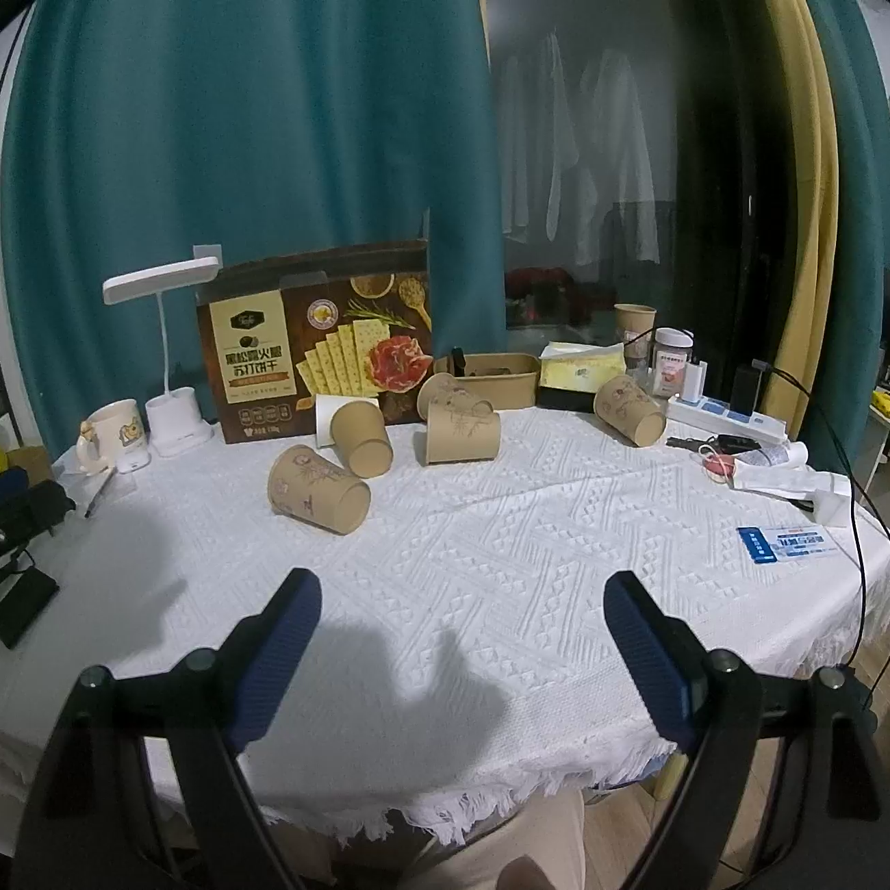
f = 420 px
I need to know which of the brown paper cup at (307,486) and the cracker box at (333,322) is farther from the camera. The cracker box.
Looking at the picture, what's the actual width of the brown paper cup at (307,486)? ~6.0 cm.
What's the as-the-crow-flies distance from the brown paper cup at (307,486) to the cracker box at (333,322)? ~25.5 cm.
